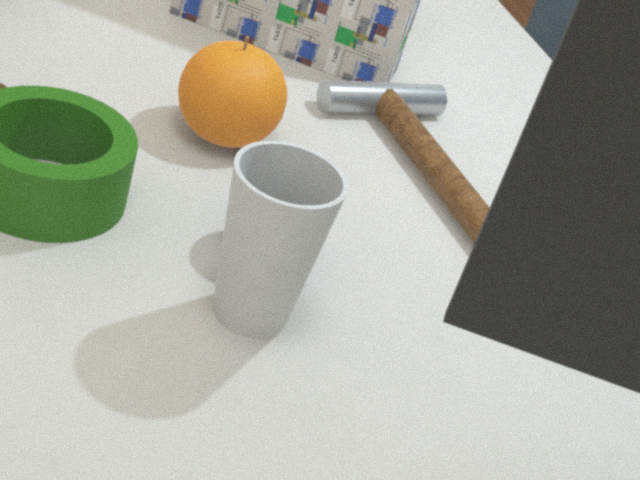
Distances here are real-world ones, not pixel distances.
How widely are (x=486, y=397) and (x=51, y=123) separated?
0.335 metres

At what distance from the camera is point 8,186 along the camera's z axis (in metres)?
0.699

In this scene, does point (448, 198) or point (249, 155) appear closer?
point (249, 155)

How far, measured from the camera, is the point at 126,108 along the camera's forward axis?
0.875m

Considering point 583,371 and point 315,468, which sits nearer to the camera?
point 583,371

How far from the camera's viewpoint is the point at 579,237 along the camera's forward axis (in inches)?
20.04

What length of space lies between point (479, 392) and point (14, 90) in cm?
35.5

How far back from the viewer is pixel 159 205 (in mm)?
786

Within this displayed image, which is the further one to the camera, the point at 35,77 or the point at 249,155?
the point at 35,77

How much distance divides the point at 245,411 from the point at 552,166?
0.801ft

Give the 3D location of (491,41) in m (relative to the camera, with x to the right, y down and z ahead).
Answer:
(0.170, -0.197, 1.161)

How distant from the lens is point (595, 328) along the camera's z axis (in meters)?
0.531

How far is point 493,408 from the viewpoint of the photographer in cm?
70.9

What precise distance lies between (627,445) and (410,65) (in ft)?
1.525

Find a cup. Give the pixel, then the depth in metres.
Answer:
[273,233], 0.648 metres

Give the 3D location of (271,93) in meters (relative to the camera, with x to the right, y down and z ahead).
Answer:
(-0.034, -0.104, 0.832)

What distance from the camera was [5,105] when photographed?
0.747 metres

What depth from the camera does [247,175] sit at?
68.3 cm
